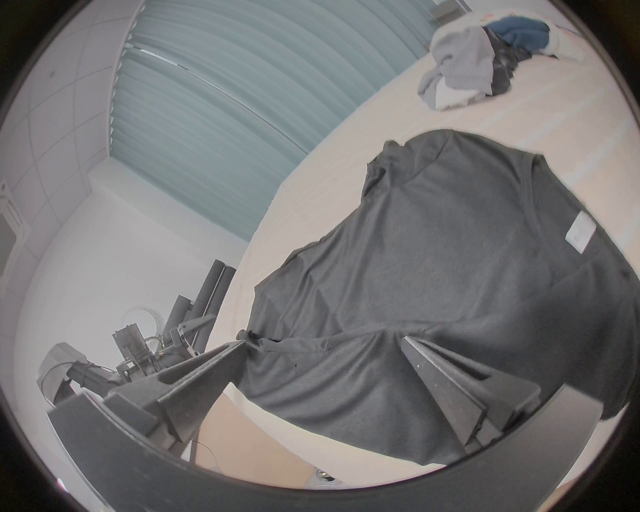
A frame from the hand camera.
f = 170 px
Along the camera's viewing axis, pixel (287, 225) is 23 in out.
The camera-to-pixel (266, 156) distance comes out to 58 in.
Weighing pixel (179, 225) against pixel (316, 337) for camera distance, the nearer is pixel (316, 337).
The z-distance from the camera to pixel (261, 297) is 17 in.
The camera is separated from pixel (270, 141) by 53 in.
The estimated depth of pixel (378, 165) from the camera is 11 in.
